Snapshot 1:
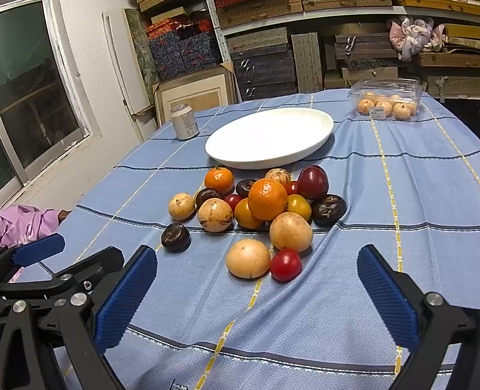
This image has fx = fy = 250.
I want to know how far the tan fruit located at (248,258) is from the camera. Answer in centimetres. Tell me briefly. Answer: I'd estimate 24.4 centimetres.
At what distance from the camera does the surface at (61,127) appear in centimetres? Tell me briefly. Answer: Roughly 120.9 centimetres from the viewpoint.
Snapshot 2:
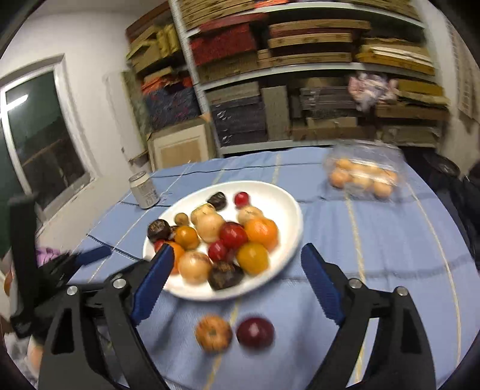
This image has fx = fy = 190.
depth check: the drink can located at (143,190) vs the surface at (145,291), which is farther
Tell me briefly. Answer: the drink can located at (143,190)
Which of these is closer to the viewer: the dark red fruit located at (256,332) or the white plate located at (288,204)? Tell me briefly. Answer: It's the dark red fruit.
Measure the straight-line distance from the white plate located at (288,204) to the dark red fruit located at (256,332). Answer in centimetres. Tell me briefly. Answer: I get 20.0 centimetres.
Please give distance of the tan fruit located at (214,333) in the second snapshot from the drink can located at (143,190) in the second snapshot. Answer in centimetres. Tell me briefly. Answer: Somewhere around 39.2 centimetres.
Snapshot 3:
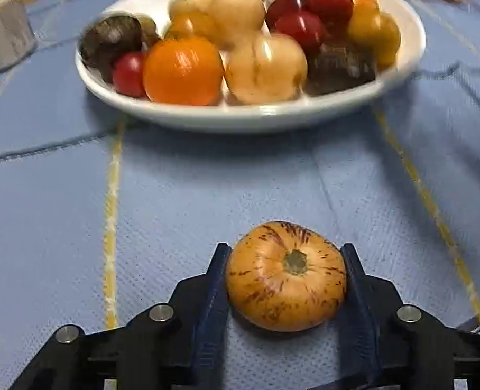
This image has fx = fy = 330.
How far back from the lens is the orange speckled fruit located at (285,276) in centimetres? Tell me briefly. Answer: Roughly 9.7 centimetres.
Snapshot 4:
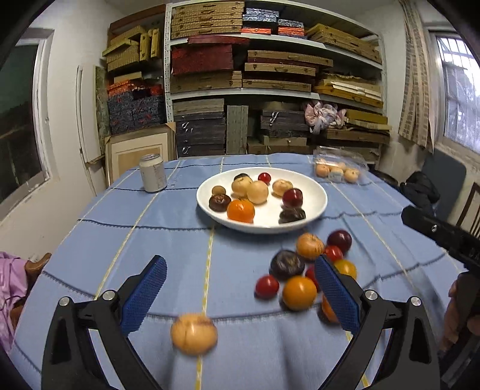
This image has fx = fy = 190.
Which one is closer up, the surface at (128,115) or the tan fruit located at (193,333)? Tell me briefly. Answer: That would be the tan fruit located at (193,333).
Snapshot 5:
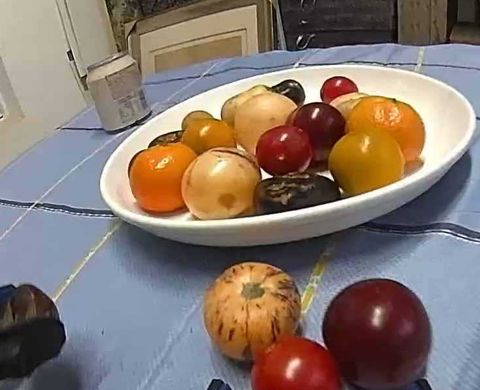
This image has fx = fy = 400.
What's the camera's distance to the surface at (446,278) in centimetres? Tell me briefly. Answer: Its depth is about 16.1 centimetres.
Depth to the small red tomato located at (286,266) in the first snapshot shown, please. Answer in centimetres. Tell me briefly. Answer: Roughly 22.8 centimetres.
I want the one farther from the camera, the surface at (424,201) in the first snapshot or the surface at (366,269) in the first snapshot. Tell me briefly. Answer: The surface at (424,201) in the first snapshot lies farther out.
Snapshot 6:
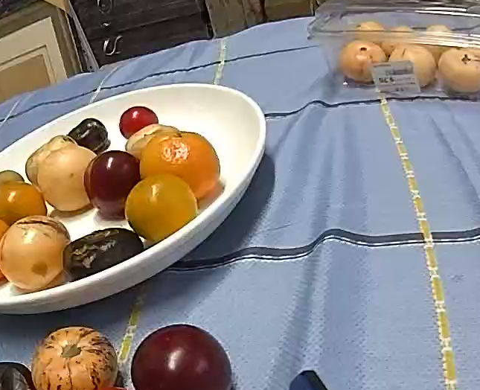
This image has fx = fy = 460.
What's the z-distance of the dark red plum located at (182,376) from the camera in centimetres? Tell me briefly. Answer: I'd estimate 15.7 centimetres.
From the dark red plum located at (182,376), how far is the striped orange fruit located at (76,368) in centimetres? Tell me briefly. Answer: That's roughly 4.8 centimetres.
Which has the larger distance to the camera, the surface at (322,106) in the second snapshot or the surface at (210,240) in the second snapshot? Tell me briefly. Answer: I think the surface at (322,106) in the second snapshot.
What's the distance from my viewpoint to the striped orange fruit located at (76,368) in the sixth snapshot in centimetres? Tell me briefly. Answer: The striped orange fruit located at (76,368) in the sixth snapshot sits about 16.8 centimetres away.
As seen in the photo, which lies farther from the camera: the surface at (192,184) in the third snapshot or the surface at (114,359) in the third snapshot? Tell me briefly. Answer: Looks like the surface at (192,184) in the third snapshot.
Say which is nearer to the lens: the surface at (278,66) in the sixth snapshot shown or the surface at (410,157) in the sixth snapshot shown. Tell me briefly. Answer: The surface at (410,157) in the sixth snapshot shown is closer to the camera.
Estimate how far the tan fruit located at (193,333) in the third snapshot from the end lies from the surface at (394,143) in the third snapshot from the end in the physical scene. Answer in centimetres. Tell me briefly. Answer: approx 194.8 centimetres
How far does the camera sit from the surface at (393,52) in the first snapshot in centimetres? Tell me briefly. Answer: Roughly 101.6 centimetres from the viewpoint.
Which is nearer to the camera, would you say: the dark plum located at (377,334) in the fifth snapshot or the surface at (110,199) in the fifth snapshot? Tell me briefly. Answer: Looks like the dark plum located at (377,334) in the fifth snapshot.
